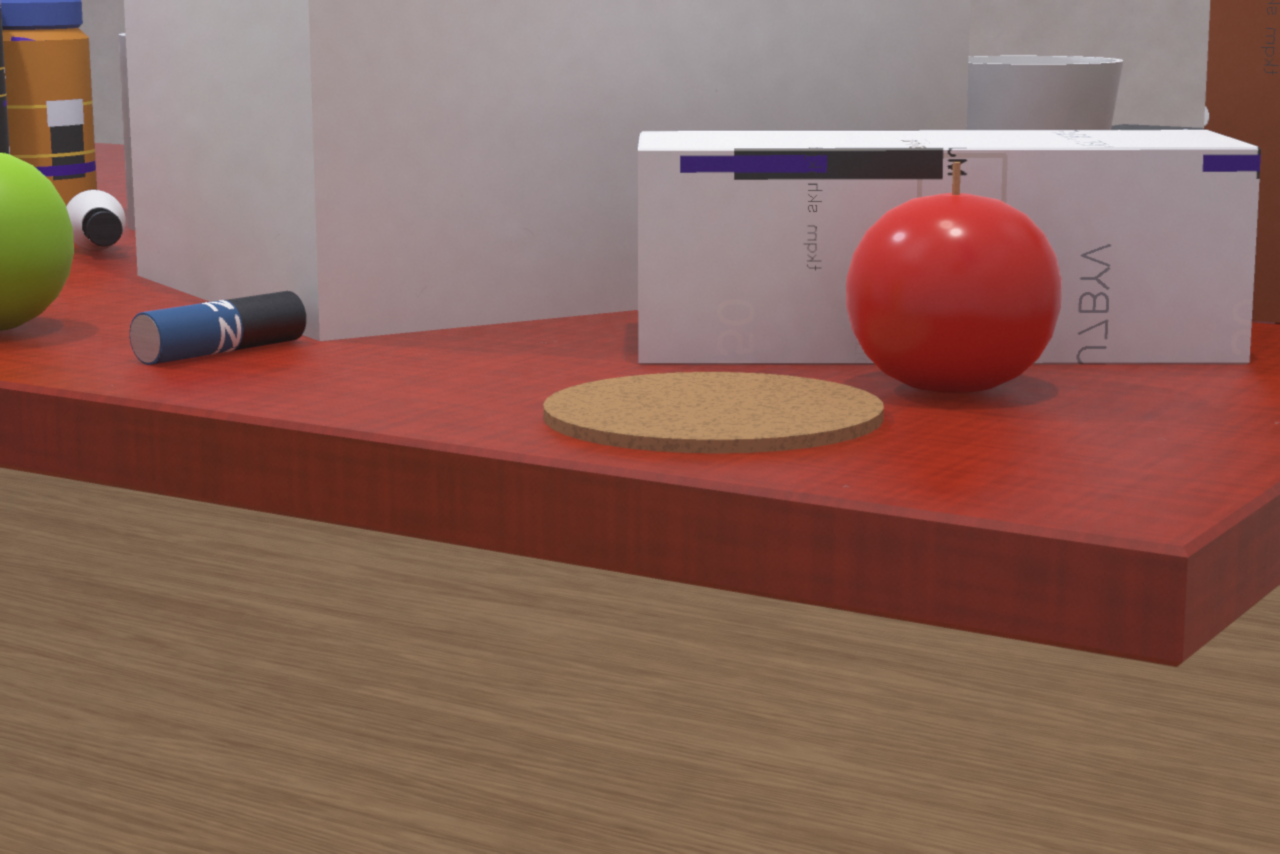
Which sits further from the lens, the bulb located at 96,220 or the box located at 812,197? -> the bulb
Which sits further from the lens, the battery located at 217,327 or the spot at pixel 649,557? -> the battery located at 217,327
Which sits further from the lens, the coaster located at 713,412 or the spot at pixel 273,770? -> the spot at pixel 273,770
